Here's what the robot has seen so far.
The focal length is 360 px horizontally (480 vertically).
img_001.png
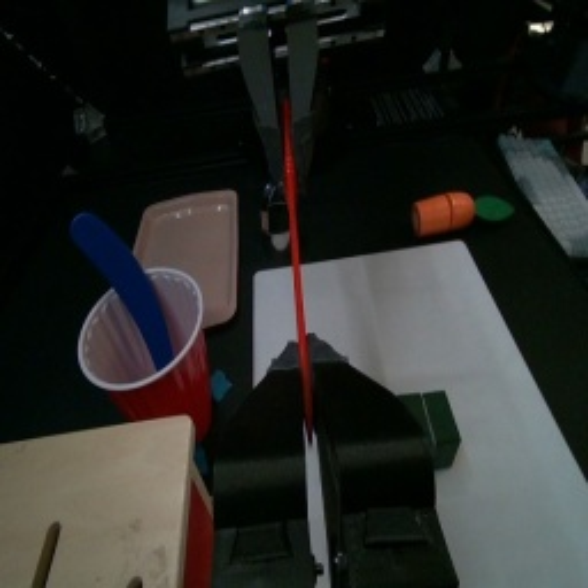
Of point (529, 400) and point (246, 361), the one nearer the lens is point (529, 400).
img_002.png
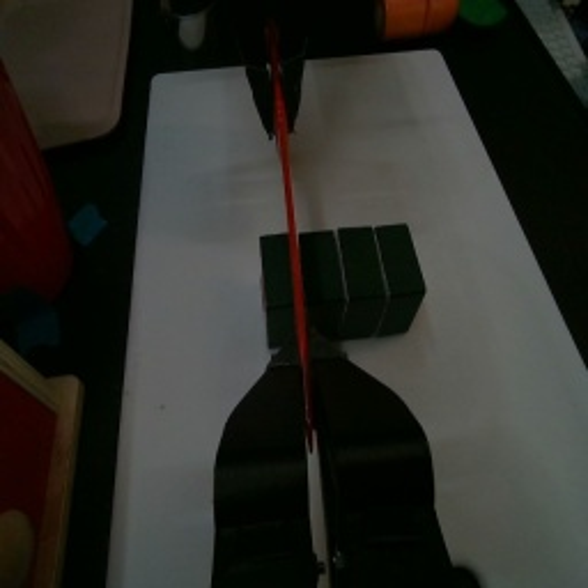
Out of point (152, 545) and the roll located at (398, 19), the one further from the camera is the roll located at (398, 19).
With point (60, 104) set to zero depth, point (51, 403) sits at -12.8 centimeters.
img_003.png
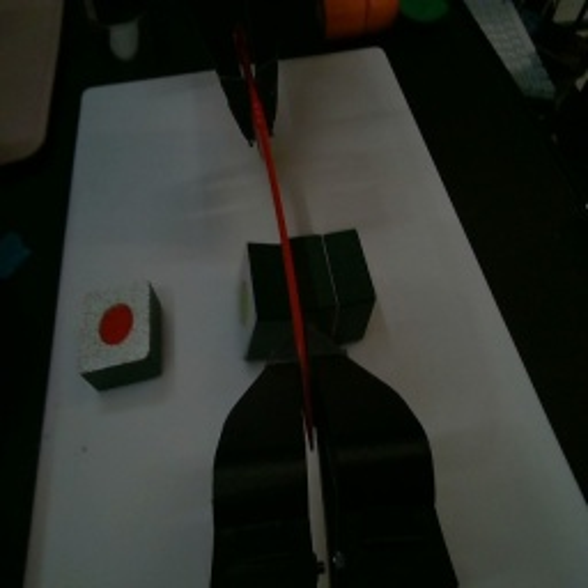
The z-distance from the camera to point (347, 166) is 25.0 centimeters.
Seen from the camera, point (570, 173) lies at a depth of 25.2 centimeters.
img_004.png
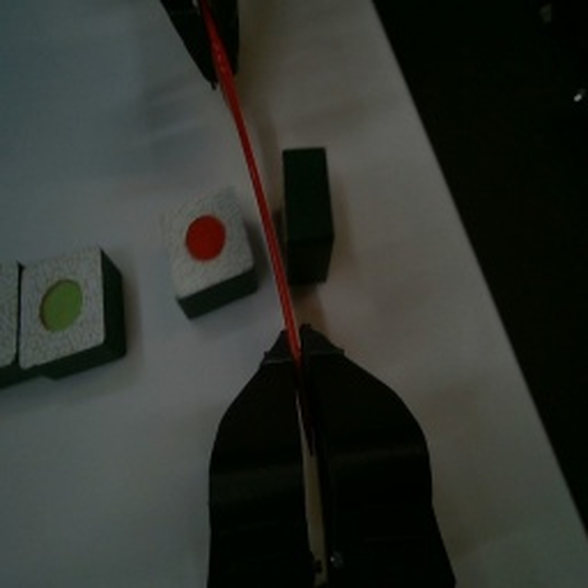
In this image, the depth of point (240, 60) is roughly 21.5 centimeters.
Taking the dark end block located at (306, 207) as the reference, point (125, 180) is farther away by 4.9 centimeters.
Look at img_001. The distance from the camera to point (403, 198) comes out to 53.7 centimeters.
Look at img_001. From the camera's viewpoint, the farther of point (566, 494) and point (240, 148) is point (240, 148).
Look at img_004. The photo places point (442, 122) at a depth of 20.6 centimeters.
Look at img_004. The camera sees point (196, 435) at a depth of 16.3 centimeters.
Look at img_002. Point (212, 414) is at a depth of 20.0 centimeters.
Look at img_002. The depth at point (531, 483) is 18.7 centimeters.
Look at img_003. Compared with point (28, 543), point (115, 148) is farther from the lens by 8.9 centimeters.
